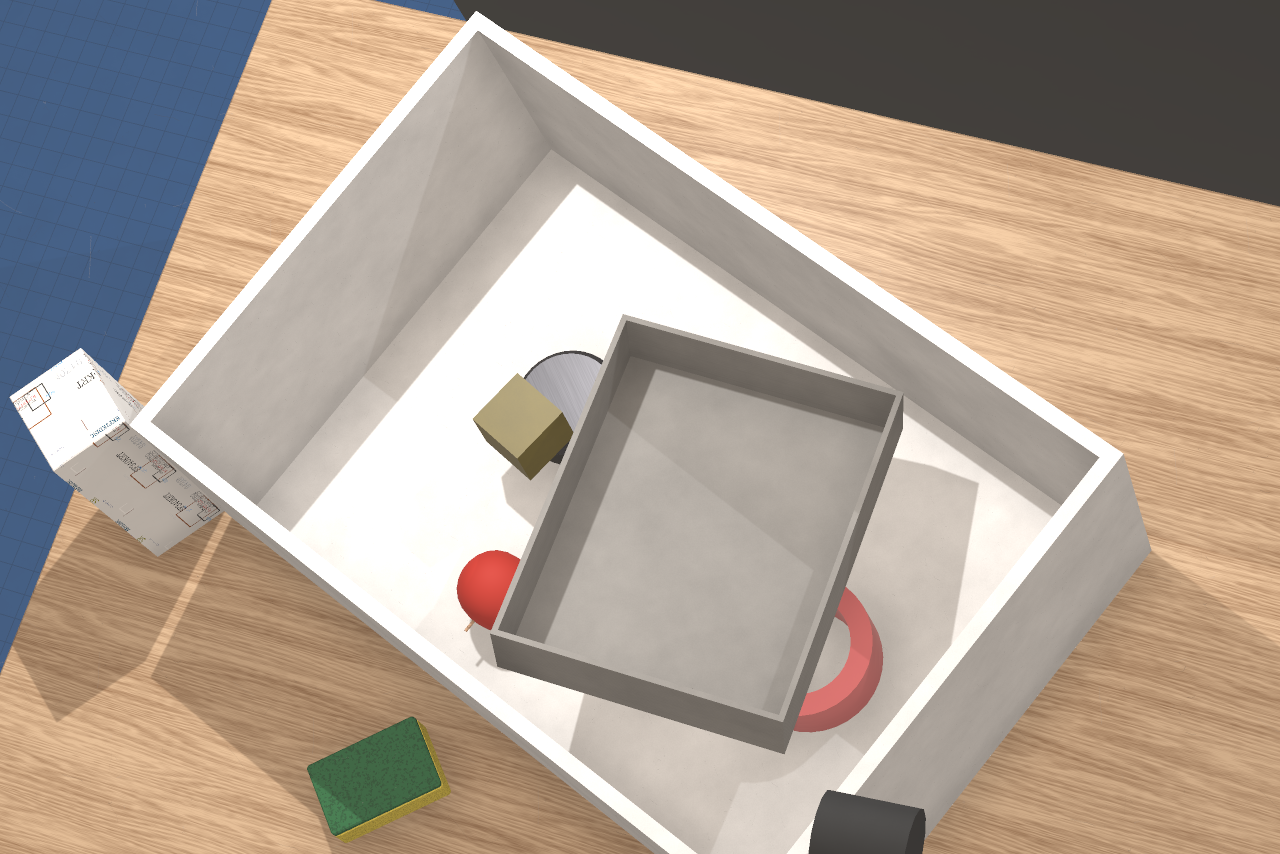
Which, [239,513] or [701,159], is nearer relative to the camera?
[239,513]

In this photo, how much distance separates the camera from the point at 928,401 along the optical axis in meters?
2.480

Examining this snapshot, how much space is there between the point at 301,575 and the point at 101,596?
16.6cm

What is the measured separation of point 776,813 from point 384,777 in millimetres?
296

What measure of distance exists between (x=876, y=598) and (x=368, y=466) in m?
0.422

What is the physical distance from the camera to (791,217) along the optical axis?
259.8 centimetres

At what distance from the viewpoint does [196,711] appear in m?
2.574

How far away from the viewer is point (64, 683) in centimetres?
260.7

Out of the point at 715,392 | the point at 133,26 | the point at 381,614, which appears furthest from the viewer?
the point at 133,26

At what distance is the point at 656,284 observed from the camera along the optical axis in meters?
2.602

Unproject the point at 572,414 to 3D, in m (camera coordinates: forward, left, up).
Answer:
(2.543, 0.052, 0.010)

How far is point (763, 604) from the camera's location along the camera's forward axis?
2.406 m

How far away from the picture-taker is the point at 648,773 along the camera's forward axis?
97.26 inches

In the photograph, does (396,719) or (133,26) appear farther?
(133,26)

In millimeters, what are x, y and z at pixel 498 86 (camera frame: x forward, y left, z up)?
(2537, 108, 260)

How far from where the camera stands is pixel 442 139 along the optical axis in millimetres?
2516

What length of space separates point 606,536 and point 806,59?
2.324 feet
